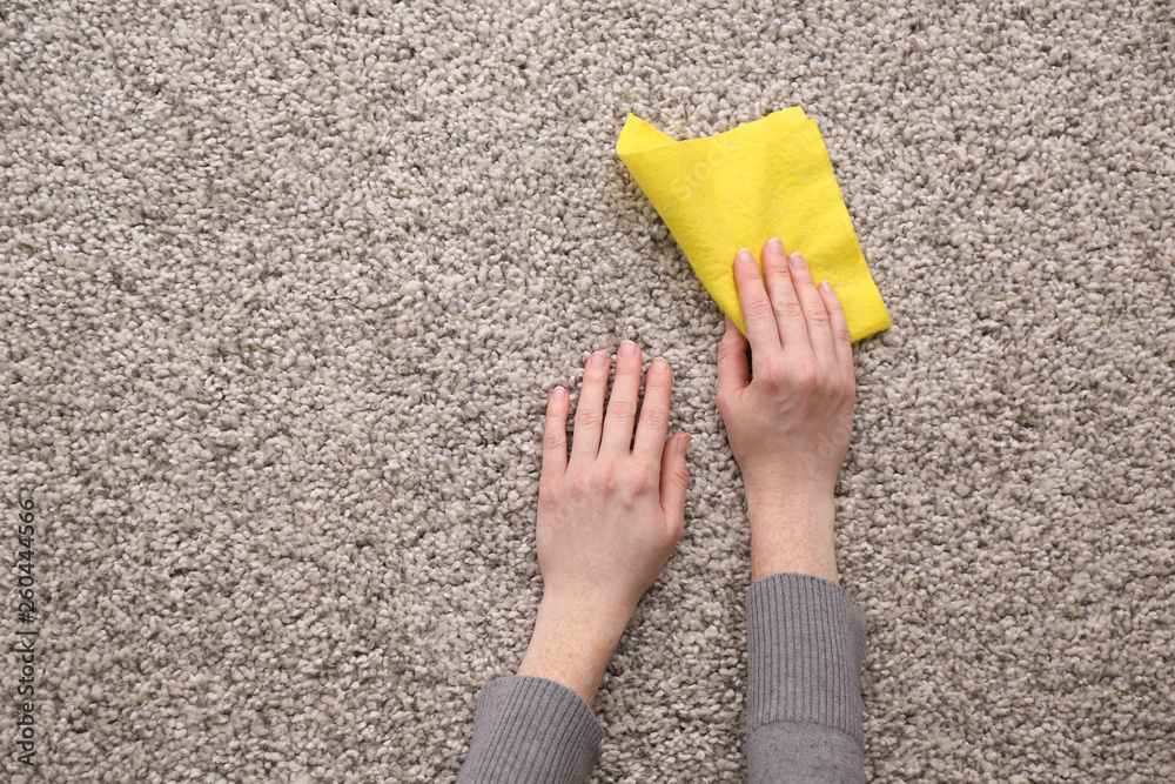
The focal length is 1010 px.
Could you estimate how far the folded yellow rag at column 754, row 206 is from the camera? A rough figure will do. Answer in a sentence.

The depth is 544 millimeters.

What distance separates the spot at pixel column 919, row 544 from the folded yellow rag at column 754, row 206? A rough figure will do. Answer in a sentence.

My estimate is 207 millimeters.

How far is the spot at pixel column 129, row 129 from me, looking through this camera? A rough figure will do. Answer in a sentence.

The depth is 558 millimeters.

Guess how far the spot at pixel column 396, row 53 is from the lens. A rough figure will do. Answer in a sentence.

The spot at pixel column 396, row 53 sits about 559 millimeters away.

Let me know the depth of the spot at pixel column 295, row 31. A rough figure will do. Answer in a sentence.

It's roughly 559 millimeters from the lens.

